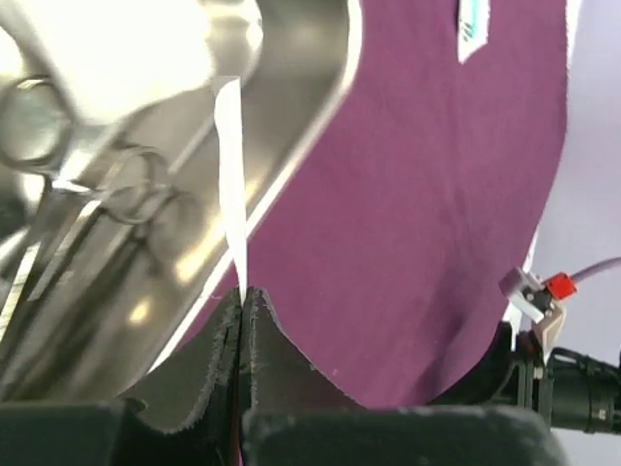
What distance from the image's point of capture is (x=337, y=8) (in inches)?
7.44

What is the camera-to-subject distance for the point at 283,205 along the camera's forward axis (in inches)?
10.06

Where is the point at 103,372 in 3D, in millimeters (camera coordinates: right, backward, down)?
(-76, -186, 51)

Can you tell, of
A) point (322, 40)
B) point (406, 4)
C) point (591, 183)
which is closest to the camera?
point (322, 40)

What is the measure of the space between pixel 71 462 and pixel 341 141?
0.860ft

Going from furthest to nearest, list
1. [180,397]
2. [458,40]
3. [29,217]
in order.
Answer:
1. [458,40]
2. [29,217]
3. [180,397]

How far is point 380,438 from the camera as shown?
1.30 inches

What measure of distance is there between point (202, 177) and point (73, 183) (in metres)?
0.055

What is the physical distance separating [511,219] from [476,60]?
26.4 centimetres

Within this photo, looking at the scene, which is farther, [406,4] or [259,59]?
[406,4]

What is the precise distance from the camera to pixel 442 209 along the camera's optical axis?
436mm

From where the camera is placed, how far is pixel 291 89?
0.651 ft

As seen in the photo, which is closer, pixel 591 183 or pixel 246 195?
pixel 246 195

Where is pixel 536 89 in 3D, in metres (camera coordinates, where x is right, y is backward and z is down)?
(0.252, -0.586, -0.160)

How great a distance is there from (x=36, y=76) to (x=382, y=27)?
0.201 metres

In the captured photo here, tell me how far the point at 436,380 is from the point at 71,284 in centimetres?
44.7

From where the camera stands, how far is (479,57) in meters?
0.421

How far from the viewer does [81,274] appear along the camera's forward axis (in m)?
0.172

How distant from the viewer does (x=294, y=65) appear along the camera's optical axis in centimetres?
20.3

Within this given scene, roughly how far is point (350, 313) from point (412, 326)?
120 millimetres

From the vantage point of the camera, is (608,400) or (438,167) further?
(608,400)

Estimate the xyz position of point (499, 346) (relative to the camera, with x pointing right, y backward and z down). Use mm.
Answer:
(177, -505, 107)

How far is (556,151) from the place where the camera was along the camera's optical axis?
2.468 feet
